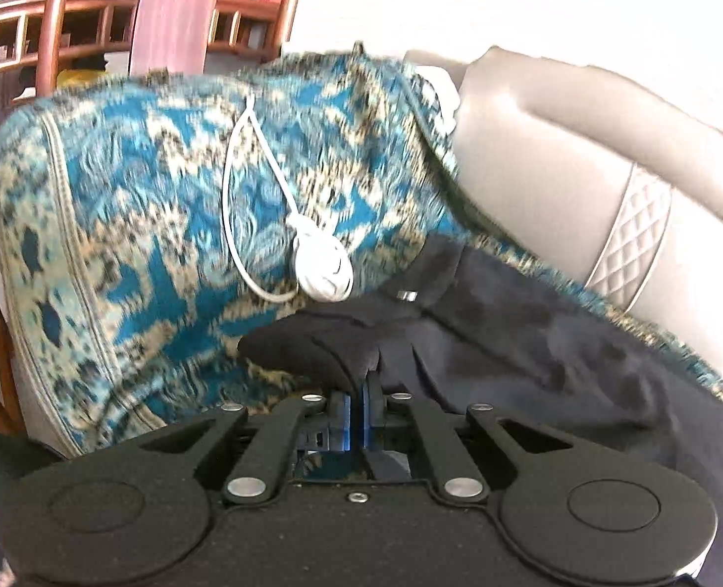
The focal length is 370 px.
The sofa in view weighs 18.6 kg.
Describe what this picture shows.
A black gripper reaches towards a dark garment lying on a sofa draped with a patterned cloth, with a looped white cord resting on the cloth.

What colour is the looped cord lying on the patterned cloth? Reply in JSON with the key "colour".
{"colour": "white"}

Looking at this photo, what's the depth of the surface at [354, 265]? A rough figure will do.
It's roughly 40 centimetres from the lens.

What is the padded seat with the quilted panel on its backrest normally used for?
Sitting on

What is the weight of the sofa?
18.6 kg

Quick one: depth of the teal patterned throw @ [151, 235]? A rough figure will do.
The camera is 23 centimetres from the teal patterned throw @ [151, 235].

